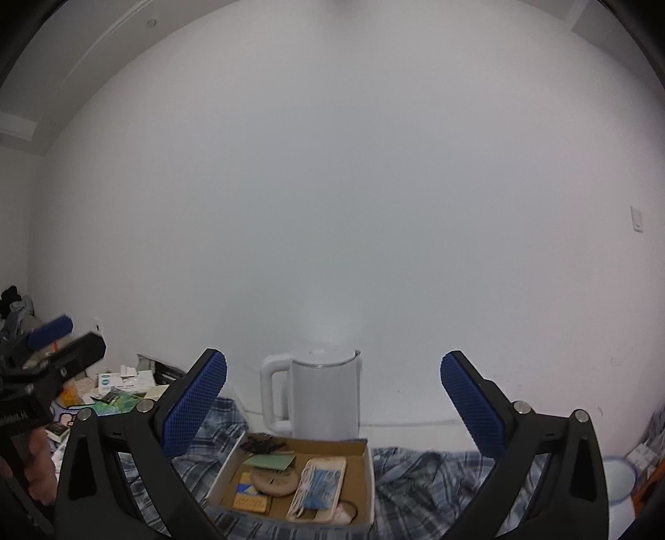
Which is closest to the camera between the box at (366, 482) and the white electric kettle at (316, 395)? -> The box.
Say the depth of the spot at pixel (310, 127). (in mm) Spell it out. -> Five hundred fifty-one millimetres.
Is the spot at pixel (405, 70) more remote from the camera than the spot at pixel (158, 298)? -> No.
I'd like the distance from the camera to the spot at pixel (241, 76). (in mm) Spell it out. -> Five hundred seventy-one millimetres.
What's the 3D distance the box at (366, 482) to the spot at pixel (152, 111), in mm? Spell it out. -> One thousand two hundred sixty-seven millimetres.
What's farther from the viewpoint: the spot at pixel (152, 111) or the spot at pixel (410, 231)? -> The spot at pixel (152, 111).
